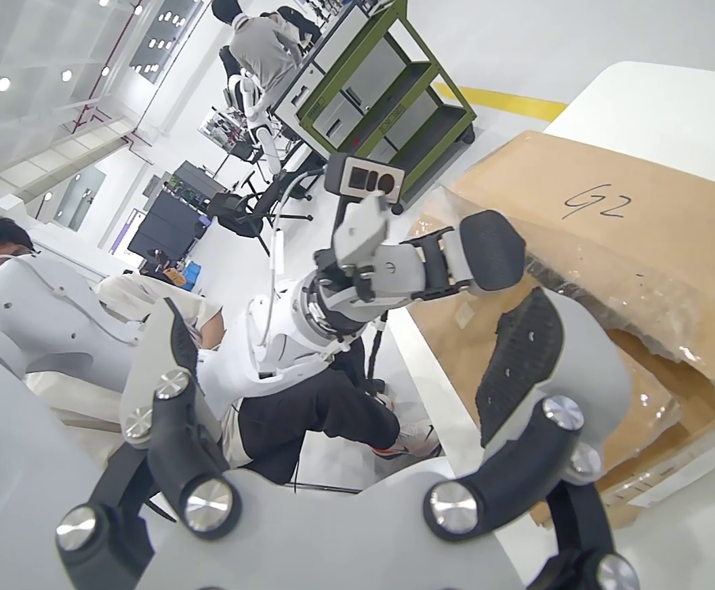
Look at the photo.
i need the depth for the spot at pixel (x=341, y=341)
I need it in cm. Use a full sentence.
From the lens, the spot at pixel (x=341, y=341) is about 31.3 cm away.
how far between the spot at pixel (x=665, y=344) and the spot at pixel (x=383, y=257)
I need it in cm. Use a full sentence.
The segment joining the spot at pixel (x=665, y=344) and the spot at pixel (x=383, y=257) has a length of 17.6 cm.
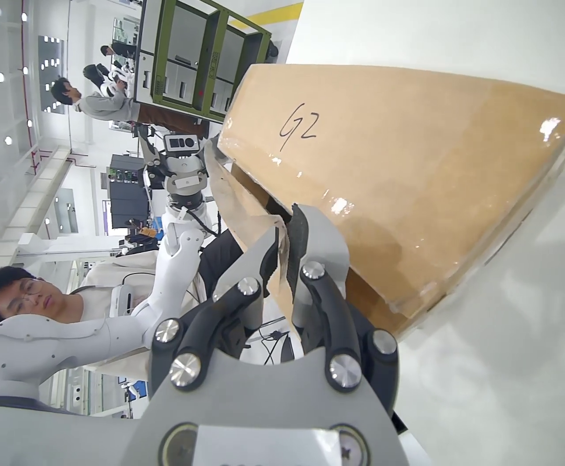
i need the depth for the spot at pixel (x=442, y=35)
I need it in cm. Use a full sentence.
From the lens, the spot at pixel (x=442, y=35) is about 21.7 cm away.
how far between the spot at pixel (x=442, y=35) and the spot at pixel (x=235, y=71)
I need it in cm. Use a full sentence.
The segment joining the spot at pixel (x=442, y=35) and the spot at pixel (x=235, y=71) has a length of 179.7 cm.
